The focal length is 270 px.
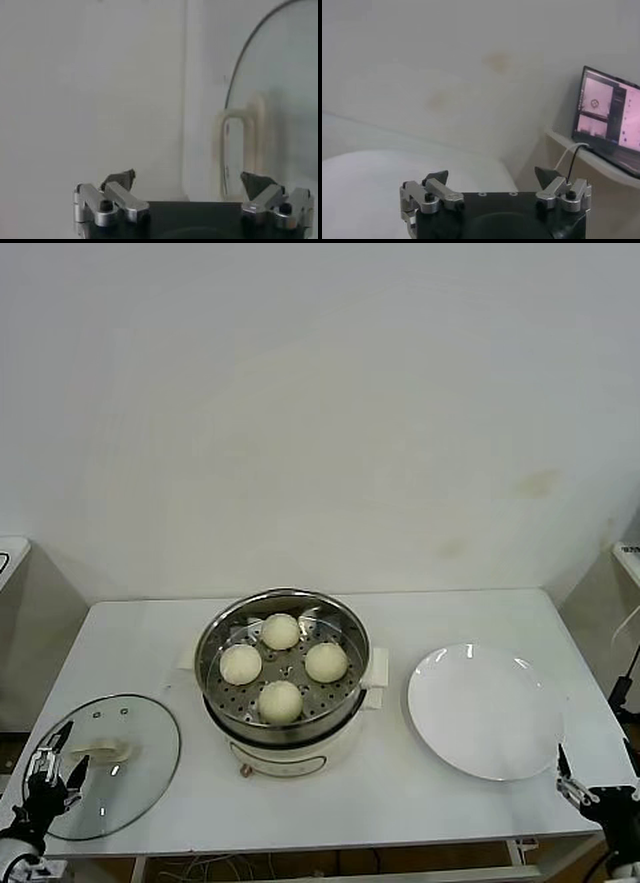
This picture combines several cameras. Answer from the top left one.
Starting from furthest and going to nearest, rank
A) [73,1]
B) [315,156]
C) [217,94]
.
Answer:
[73,1]
[217,94]
[315,156]

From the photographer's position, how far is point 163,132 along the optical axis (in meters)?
0.684

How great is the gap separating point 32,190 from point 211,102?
47.3 centimetres

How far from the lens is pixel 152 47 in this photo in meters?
0.661

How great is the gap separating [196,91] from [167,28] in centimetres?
19.6

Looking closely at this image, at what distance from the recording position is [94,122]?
663mm

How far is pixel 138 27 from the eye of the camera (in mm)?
653

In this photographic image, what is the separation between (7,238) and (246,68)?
66.3 cm

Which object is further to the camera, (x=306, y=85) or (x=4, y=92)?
(x=4, y=92)

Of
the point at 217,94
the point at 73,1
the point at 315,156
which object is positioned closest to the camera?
the point at 315,156

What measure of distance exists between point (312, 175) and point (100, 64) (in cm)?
53.5

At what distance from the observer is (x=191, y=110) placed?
23.58 inches

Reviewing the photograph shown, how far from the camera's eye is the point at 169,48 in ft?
2.183

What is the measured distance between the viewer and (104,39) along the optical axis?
0.648m

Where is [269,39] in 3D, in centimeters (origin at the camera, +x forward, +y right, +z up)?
(28.8, 12.2, 8.8)

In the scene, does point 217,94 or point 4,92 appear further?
point 4,92

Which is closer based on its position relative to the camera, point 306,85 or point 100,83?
point 306,85

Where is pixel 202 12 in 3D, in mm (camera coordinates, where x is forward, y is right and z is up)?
(512, 85, 207)

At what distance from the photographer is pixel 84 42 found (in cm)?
64.3

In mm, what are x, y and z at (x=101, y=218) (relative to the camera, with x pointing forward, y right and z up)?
(151, -31, -53)

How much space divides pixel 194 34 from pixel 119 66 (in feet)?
0.655

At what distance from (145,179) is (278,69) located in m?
0.490

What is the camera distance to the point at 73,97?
0.652 m
